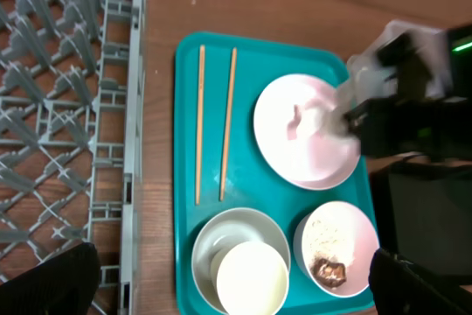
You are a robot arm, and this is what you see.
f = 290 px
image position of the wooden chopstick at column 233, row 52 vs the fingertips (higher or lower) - higher
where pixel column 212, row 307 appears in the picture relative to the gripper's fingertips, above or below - below
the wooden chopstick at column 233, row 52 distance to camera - 44.9 cm
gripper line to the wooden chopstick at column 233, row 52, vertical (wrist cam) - 2.5 cm up
